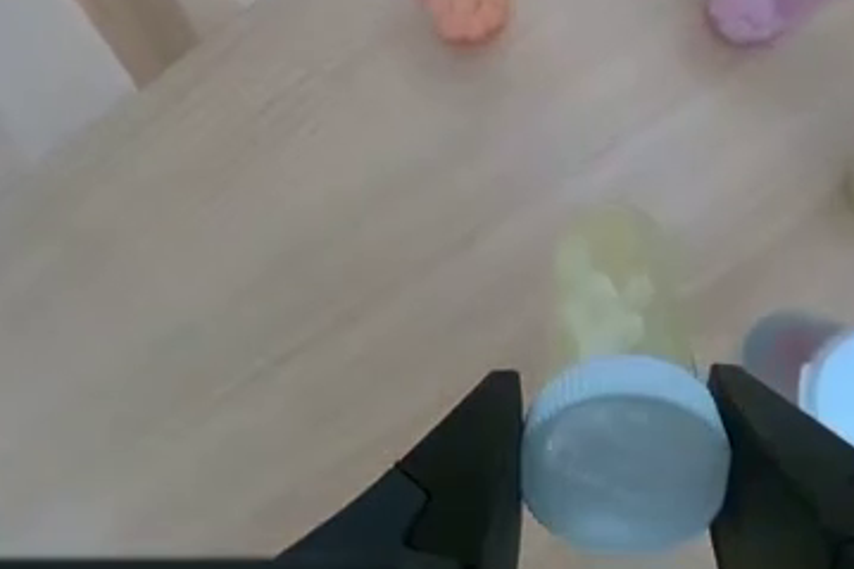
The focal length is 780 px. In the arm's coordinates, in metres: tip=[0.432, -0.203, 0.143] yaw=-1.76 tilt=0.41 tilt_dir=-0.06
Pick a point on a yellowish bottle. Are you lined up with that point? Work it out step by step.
Yellowish bottle: at (622, 446)
Spot straight below the gripper: (604, 402)
Error right in the image ~ 0.001 m
Error up in the image ~ -0.002 m
Image right, in the arm's axes = (cos(yaw), sin(yaw)) = (cos(-1.76), sin(-1.76)) = (-0.188, -0.982)
Image up, in the arm's axes = (-sin(yaw), cos(yaw)) = (0.982, -0.188)
Move = error right * image right + error up * image up = 0.001 * (-0.188, -0.982) + (-0.002) * (0.982, -0.188) = (-0.002, -0.001) m
Goal = tip + move = (0.432, -0.203) + (-0.002, -0.001) = (0.430, -0.204) m
Distance to move = sqrt((-0.002)**2 + (-0.001)**2) = 0.002 m
Lined up (within 0.02 m)? 0.002 < 0.02, so yes
